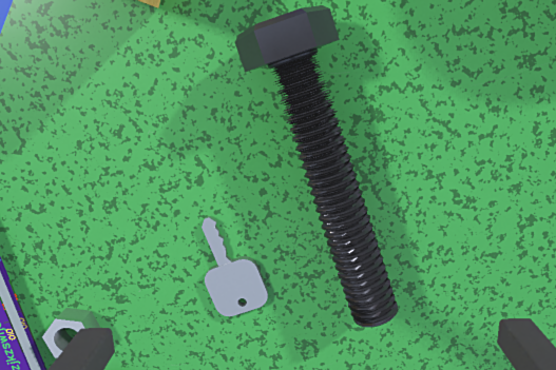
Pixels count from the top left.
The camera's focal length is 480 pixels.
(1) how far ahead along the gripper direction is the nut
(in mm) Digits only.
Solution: 83
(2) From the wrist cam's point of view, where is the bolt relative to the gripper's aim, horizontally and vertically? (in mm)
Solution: right 8, then up 30
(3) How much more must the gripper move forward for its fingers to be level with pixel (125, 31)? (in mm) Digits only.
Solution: 95
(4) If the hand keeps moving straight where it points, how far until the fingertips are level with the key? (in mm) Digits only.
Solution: 89
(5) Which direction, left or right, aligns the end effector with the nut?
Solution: left
